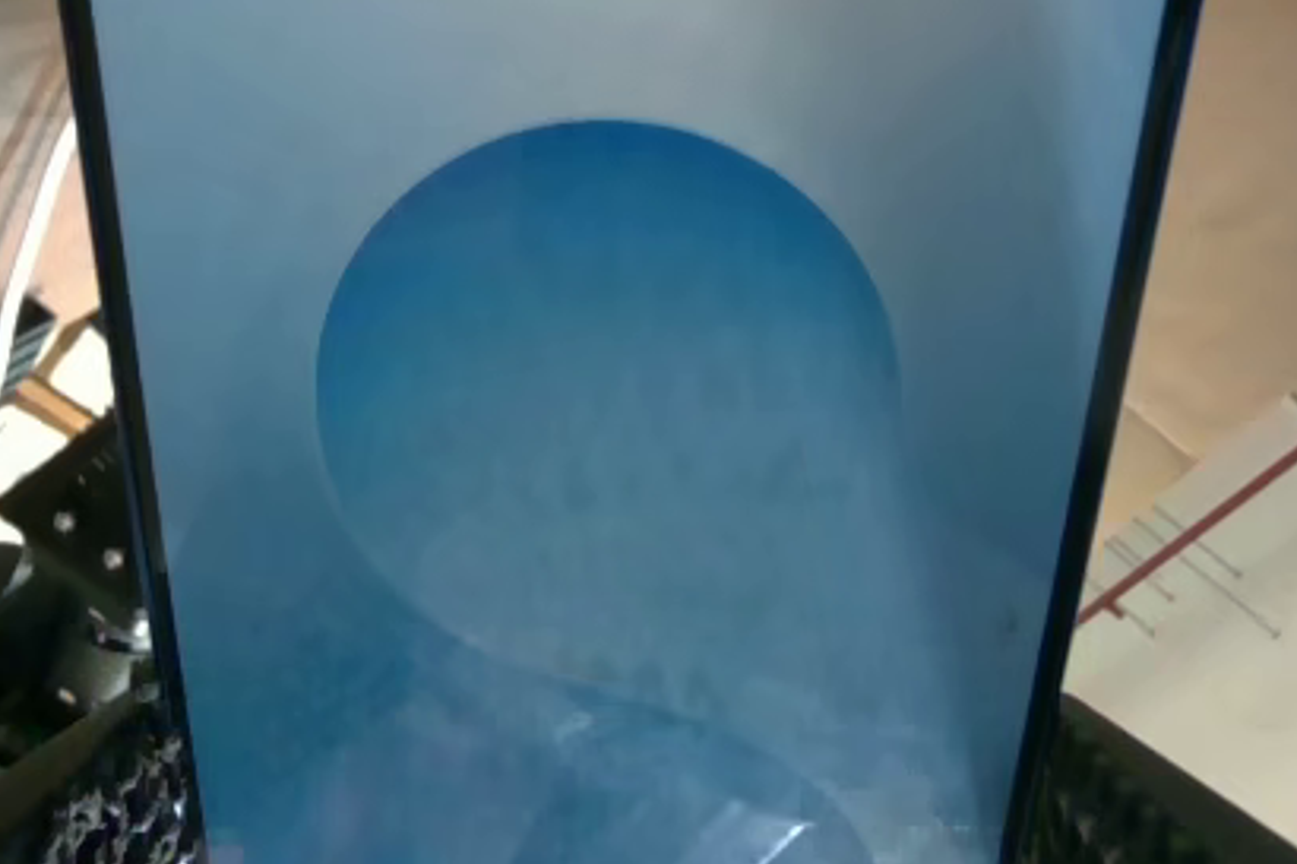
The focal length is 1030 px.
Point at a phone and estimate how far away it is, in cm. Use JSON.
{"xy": [631, 118], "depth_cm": 6.9}
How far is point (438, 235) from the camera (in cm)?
7.2
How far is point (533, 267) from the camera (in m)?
0.073
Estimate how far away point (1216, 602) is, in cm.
337.7
